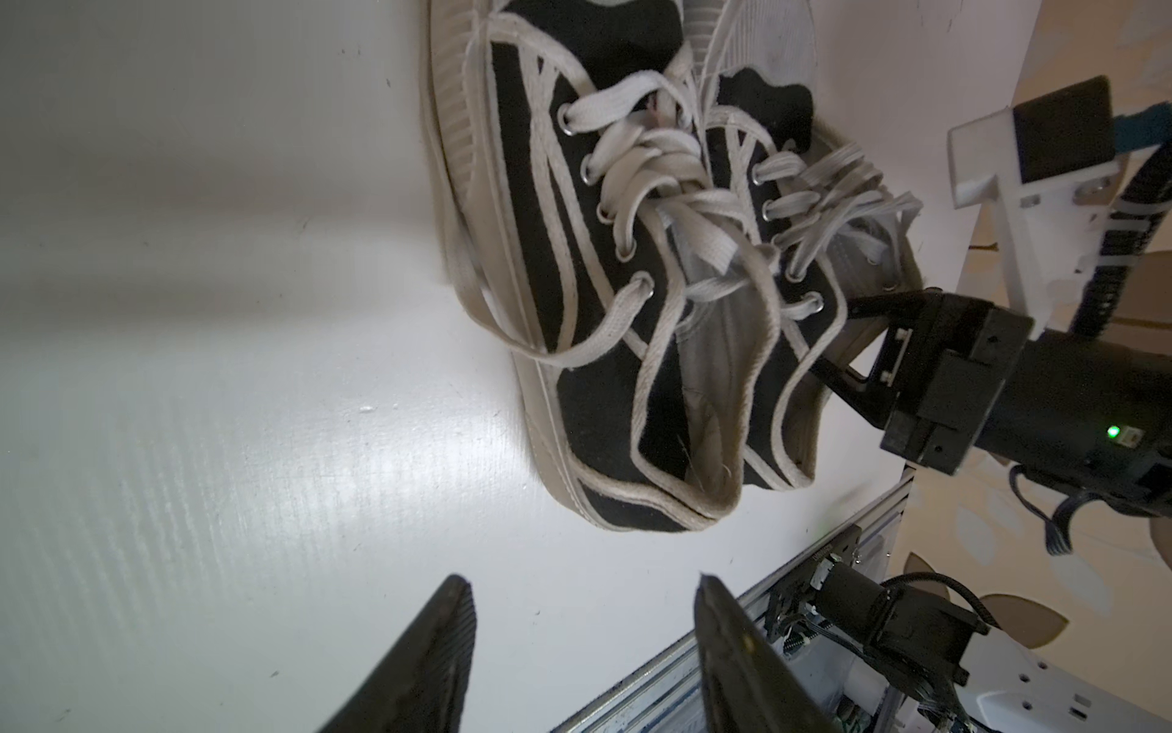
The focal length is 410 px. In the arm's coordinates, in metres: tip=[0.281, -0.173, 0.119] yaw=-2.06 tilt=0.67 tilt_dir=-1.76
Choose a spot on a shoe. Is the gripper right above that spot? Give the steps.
Shoe: pixel (588, 222)
Going straight down, the gripper lands at: (437, 435)
Gap right in the picture ≈ 0.039 m
Gap up in the picture ≈ 0.081 m
Picture right, in the arm's axes = (cos(yaw), sin(yaw)) = (cos(-2.06), sin(-2.06)) = (-0.470, -0.883)
Picture up, in the arm's axes = (-sin(yaw), cos(yaw)) = (0.883, -0.470)
Move = gap right × picture right + gap up × picture up = 0.039 × (-0.470, -0.883) + 0.081 × (0.883, -0.470) = (0.053, -0.073) m
New position = tip + move = (0.281, -0.173) + (0.053, -0.073) = (0.334, -0.246) m
Distance to move = √(0.053² + (-0.073)²) = 0.090 m
Lined up (within 0.02 m)? 0.090 ≥ 0.02, so no
